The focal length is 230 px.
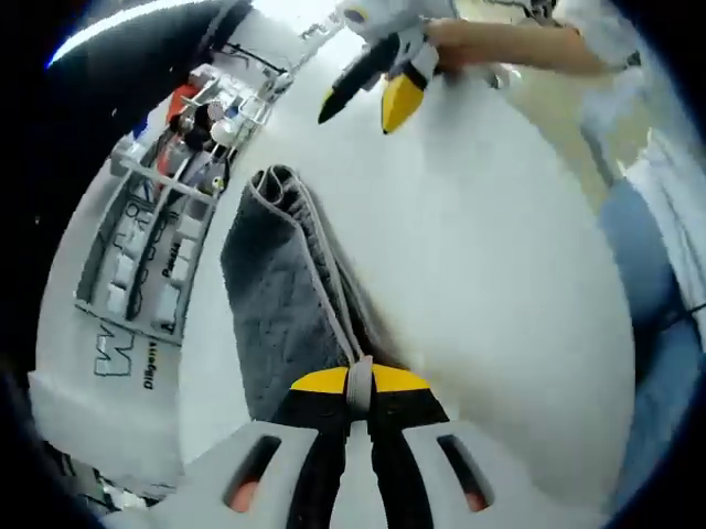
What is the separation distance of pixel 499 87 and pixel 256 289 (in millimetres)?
332

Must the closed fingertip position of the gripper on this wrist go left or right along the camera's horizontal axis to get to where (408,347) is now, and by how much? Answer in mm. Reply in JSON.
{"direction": "right", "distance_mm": 35}

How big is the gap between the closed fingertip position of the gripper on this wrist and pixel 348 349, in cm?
1.0

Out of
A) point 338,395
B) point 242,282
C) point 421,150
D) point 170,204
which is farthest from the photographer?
point 170,204

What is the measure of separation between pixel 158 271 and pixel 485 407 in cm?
299.0

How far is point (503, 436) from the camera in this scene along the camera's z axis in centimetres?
7.8

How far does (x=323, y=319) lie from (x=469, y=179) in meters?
0.145

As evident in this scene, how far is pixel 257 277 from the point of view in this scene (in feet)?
0.849

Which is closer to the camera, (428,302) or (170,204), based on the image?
(428,302)

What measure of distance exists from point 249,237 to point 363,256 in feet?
0.498

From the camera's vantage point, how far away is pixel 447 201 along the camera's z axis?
0.152m

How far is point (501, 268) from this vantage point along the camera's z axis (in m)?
0.114

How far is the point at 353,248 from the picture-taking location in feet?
0.668

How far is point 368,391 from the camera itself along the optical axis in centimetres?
8.5

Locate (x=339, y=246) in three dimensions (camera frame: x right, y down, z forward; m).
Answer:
(-0.017, -0.017, 0.219)

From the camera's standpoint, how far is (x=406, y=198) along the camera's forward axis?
0.179m

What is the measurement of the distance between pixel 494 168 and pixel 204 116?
2319mm

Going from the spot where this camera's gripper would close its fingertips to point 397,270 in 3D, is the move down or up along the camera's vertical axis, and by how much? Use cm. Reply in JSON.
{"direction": "up", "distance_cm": 4.6}

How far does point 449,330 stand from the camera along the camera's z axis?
125mm

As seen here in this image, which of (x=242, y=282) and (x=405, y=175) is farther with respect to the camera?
(x=242, y=282)

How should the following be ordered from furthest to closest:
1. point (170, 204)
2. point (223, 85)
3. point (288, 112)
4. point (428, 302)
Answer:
point (223, 85) > point (170, 204) > point (288, 112) > point (428, 302)

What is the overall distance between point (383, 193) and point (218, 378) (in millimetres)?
419

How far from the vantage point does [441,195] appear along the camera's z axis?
15.7 cm

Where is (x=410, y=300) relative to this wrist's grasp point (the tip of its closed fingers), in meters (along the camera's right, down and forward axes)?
(0.038, -0.027, 0.025)

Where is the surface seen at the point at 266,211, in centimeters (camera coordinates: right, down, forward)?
(-10.1, -5.9, 24.2)

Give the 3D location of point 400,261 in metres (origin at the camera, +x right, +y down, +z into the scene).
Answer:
(0.031, -0.002, 0.165)

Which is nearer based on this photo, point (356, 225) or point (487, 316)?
point (487, 316)
